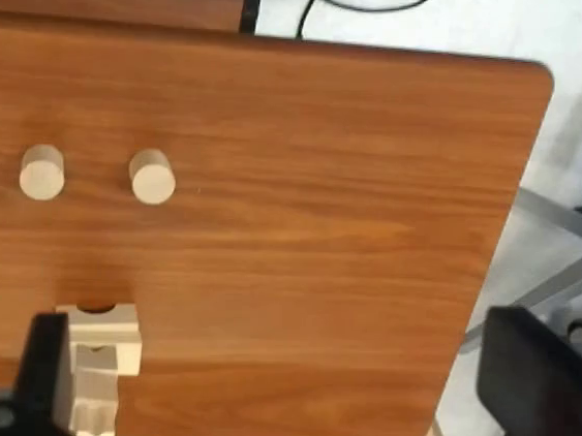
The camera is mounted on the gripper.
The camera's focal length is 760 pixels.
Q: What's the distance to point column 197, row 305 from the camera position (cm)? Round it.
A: 58
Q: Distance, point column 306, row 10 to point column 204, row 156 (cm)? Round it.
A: 81
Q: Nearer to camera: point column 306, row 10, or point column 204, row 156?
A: point column 204, row 156
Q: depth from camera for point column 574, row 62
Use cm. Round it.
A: 144
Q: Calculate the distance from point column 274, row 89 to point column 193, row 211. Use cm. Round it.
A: 10
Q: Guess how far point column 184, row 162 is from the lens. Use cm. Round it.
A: 53
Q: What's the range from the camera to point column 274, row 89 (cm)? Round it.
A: 52
